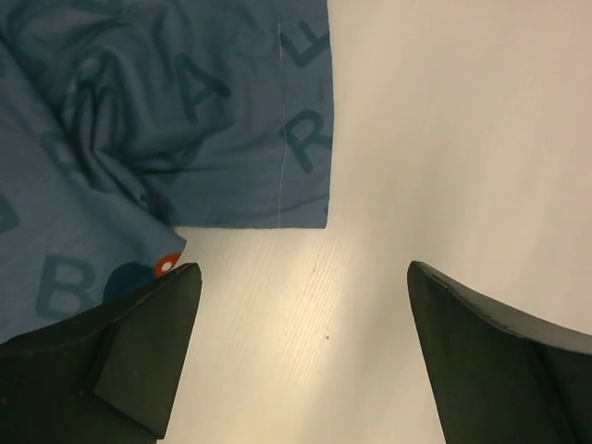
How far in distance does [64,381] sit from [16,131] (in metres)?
0.306

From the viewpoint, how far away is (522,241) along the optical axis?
0.431 metres

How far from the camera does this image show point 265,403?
0.373 metres

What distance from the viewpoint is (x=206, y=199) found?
1.084ft

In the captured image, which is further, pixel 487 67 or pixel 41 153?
pixel 487 67

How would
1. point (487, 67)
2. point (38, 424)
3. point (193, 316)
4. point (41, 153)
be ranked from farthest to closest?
point (487, 67) → point (41, 153) → point (193, 316) → point (38, 424)

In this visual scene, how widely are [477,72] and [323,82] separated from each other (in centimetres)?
17.8

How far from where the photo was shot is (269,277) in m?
0.356

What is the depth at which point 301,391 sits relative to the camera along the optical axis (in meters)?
0.381

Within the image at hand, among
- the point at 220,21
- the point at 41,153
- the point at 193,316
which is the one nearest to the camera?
the point at 193,316

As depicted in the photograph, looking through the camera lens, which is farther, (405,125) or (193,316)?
(405,125)

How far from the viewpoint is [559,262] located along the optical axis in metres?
0.452

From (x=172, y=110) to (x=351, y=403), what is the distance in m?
0.354

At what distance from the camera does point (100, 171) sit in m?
0.271

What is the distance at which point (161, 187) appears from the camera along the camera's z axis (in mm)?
319

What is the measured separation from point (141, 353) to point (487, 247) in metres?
0.410

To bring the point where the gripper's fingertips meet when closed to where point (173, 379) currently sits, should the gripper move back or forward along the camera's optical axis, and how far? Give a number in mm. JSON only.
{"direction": "back", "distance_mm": 30}

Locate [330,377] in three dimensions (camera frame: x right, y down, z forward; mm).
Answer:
(32, 167, 387)

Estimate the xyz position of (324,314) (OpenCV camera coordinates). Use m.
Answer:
(0.024, 0.095, 0.376)

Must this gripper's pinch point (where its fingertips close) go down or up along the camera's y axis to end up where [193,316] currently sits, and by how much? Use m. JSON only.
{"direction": "down", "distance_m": 0.018}

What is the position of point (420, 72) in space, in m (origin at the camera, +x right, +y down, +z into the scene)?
(0.123, -0.155, 0.370)

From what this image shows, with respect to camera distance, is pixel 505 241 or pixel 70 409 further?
pixel 505 241

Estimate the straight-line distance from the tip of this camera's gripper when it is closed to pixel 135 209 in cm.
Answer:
18.6

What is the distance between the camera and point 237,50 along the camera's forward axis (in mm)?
322

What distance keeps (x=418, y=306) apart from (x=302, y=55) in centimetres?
27.8

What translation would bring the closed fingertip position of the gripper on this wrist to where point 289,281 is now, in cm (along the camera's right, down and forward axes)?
(-1.2, 4.0, 21.2)

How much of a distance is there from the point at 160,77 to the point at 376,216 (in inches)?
9.55
